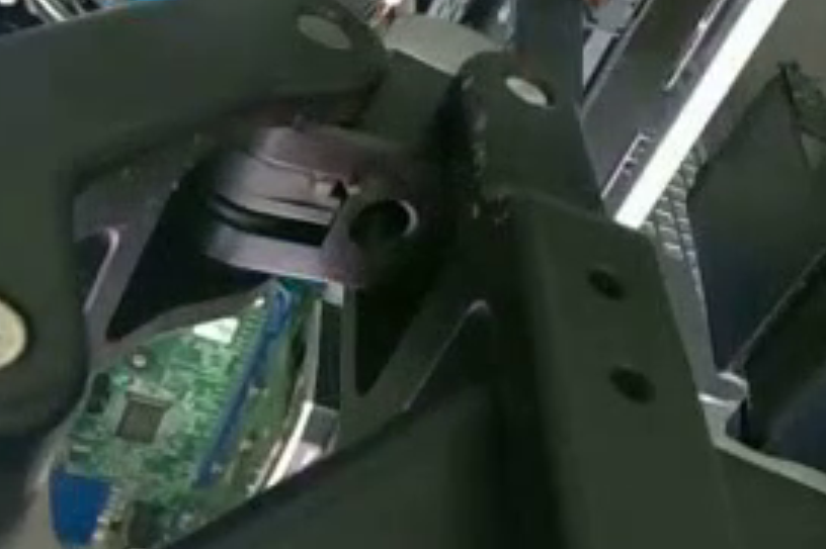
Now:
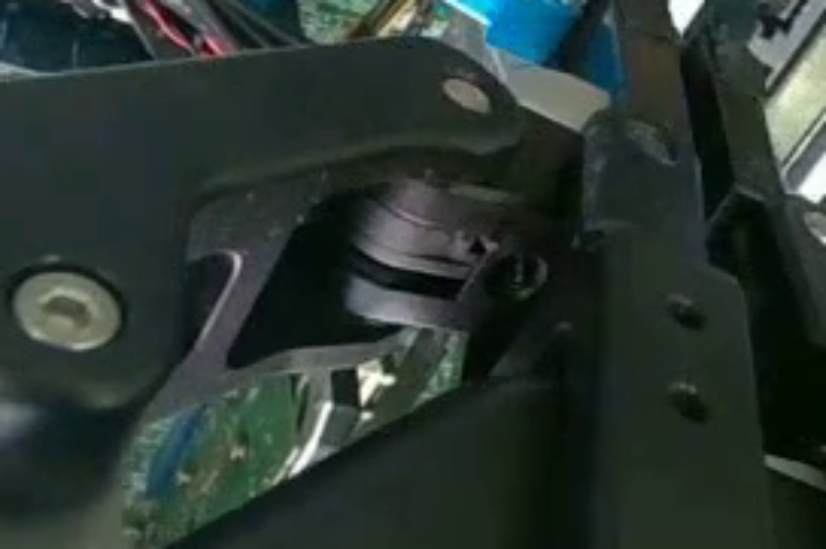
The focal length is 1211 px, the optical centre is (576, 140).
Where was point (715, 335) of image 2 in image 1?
on the gripper
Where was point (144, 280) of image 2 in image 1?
on the gripper
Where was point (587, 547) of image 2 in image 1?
on the gripper
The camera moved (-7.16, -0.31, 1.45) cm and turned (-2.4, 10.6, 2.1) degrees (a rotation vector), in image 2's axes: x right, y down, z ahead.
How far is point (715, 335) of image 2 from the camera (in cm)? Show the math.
Same point in image 1: it moves with the camera, so can't triangulate
Depth ≈ 8.9 cm
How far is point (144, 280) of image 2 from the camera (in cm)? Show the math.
Same point in image 1: it moves with the camera, so can't triangulate
Depth ≈ 7.4 cm
